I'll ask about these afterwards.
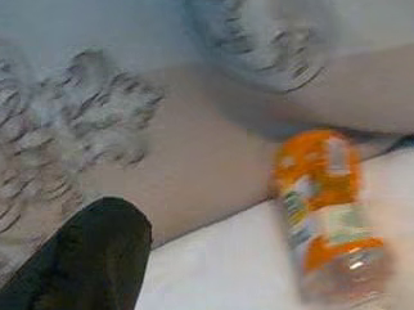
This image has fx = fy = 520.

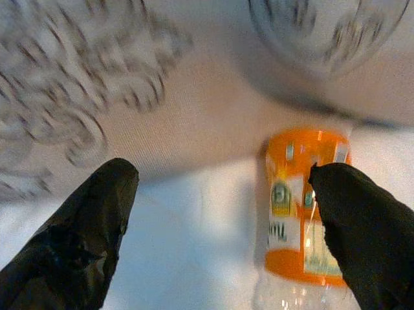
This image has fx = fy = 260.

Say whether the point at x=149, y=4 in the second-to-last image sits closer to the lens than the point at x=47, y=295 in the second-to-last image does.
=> No
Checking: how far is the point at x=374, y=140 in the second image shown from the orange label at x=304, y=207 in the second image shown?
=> 14.7 centimetres
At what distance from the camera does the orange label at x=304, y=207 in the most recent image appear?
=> 17.7 centimetres
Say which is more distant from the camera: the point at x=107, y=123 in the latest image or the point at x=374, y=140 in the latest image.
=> The point at x=374, y=140 in the latest image
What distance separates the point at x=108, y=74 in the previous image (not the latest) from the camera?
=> 30.6 centimetres
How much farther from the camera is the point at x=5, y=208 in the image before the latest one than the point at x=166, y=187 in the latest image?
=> 7.6 centimetres
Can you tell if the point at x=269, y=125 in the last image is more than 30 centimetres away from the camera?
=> No
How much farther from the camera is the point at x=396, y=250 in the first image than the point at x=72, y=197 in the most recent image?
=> 23.9 centimetres
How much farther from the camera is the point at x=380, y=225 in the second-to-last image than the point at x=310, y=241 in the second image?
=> 15.6 centimetres
